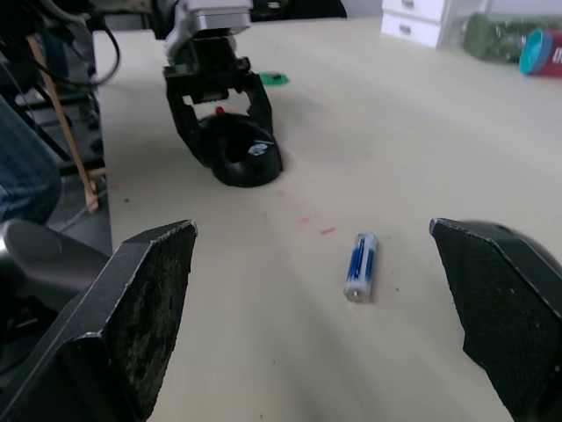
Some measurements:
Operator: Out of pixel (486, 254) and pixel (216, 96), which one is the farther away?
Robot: pixel (216, 96)
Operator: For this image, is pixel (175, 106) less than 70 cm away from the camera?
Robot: yep
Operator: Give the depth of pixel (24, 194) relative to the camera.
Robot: roughly 74.0 cm
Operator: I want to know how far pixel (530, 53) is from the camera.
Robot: roughly 53.1 cm
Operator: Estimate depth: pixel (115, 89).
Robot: roughly 44.2 cm
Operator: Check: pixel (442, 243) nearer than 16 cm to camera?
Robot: yep
